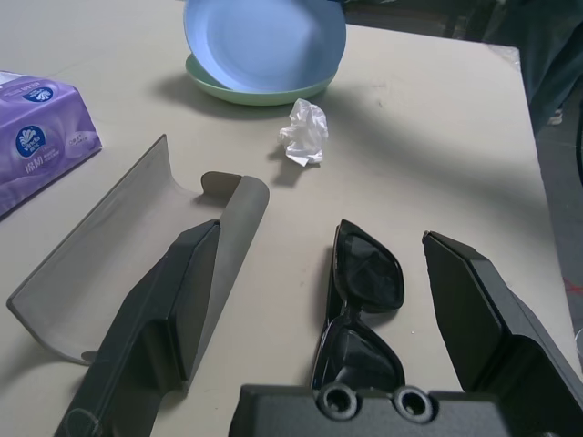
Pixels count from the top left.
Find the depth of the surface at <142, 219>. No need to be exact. About 0.28 m.
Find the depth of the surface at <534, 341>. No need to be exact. About 0.08 m.
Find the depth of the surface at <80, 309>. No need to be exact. About 0.23 m.
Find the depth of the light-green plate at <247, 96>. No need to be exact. About 0.40 m.
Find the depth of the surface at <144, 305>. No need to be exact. About 0.08 m.
